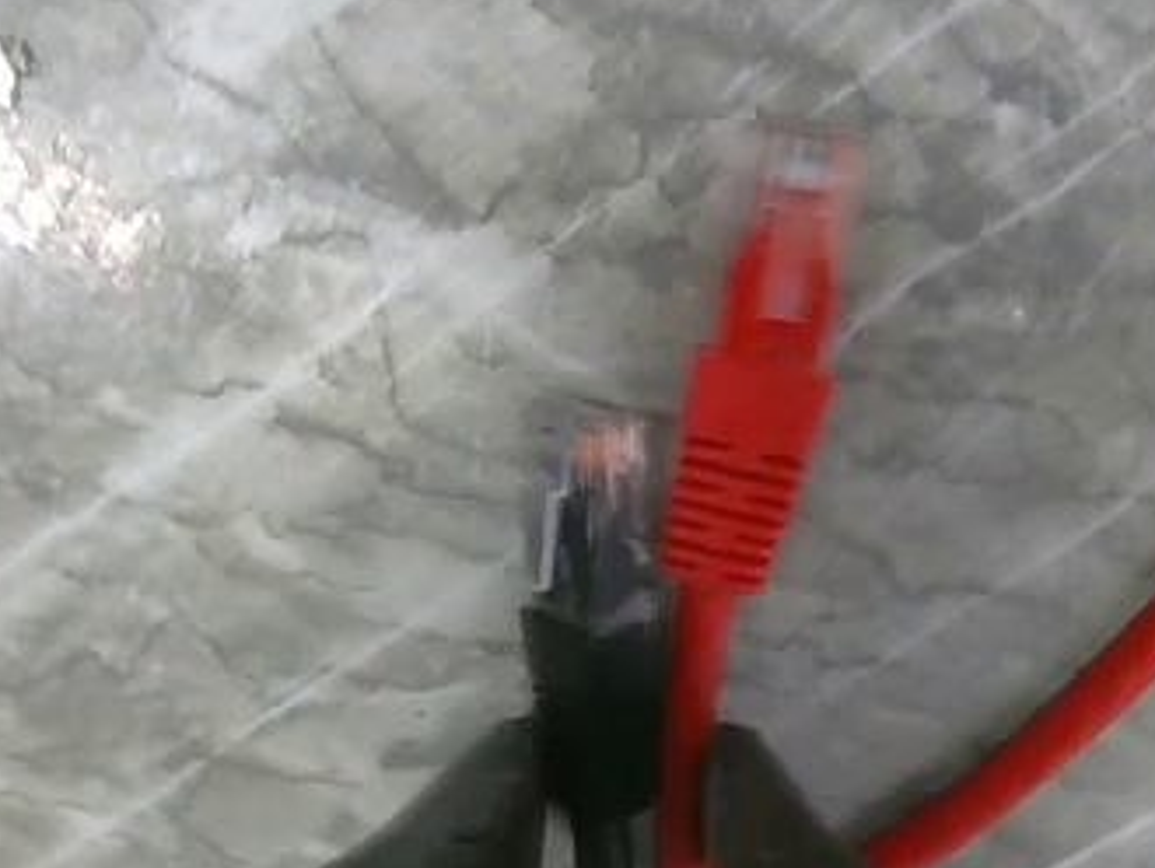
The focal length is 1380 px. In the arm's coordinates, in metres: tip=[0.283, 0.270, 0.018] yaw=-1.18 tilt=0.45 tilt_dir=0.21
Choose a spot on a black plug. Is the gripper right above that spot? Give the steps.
Black plug: at (596, 596)
Going straight down, the gripper lands at: (620, 758)
Offset right in the image: about -0.002 m
Offset up in the image: about 0.022 m
Image right, in the arm's axes = (cos(yaw), sin(yaw)) = (cos(-1.18), sin(-1.18)) = (0.381, -0.925)
Image up, in the arm's axes = (-sin(yaw), cos(yaw)) = (0.925, 0.381)
Move = offset right * image right + offset up * image up = -0.002 * (0.381, -0.925) + 0.022 * (0.925, 0.381) = (0.020, 0.010) m
New position = tip + move = (0.283, 0.270) + (0.020, 0.010) = (0.303, 0.280) m
Length of the move = sqrt(0.020^2 + 0.010^2) = 0.022 m
Lined up (within 0.02 m)? 0.022 >= 0.02, so no
